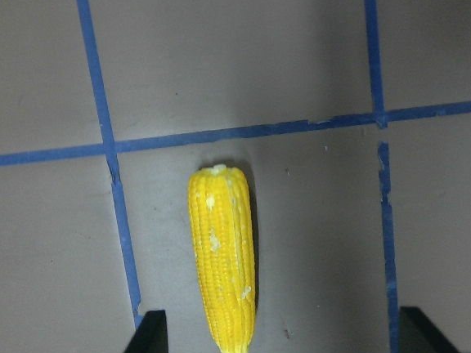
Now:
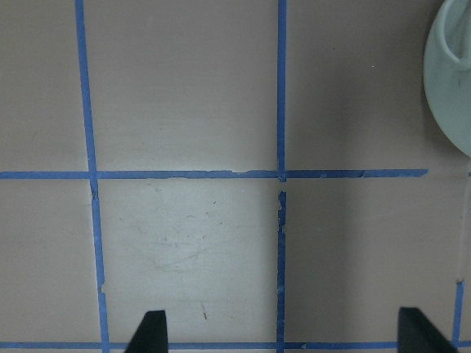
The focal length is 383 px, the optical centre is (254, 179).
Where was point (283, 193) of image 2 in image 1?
[384, 145]
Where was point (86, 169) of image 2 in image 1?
[99, 141]
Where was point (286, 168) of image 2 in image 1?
[386, 108]
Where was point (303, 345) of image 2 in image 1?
out of view
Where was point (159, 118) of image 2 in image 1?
[197, 53]
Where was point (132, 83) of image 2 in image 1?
[152, 7]
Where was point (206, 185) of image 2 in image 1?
[272, 145]
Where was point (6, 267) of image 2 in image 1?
[3, 294]
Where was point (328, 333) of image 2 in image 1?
[462, 341]
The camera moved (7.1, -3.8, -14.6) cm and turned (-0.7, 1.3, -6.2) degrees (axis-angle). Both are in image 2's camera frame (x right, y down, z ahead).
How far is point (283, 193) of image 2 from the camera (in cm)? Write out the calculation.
In image 1: (384, 145)
Lens distortion: small
Corrected for the turn = (384, 145) rotated by (0.7, -1.3, 6.2) degrees = (378, 154)
Disparity in x = 378 - 283 = 95 px
Pixels from centre = 378 - 254 = 124 px
Depth = (focal length × move right - pixels from centre × move ahead) / disparity = (383 × 7.1 - 124 × (-14.6)) / 95 = (2719.3 - (-1810.4)) / 95 = 4529.7 / 95 = 47.7 cm
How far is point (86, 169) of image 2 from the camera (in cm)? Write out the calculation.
In image 1: (99, 141)
Lens distortion: small
Corrected for the turn = (99, 141) rotated by (0.7, -1.3, 6.2) degrees = (94, 119)
Disparity in y = 119 - 169 = -50 px
Pixels from centre = 119 - 179 = -60 px
Depth = (focal length × move down - pixels from centre × move ahead) / disparity = (383 × (-3.8) - (-60) × (-14.6)) / (-50) = (-1455.4 - 876) / (-50) = -2331.4 / (-50) = 46.6 cm
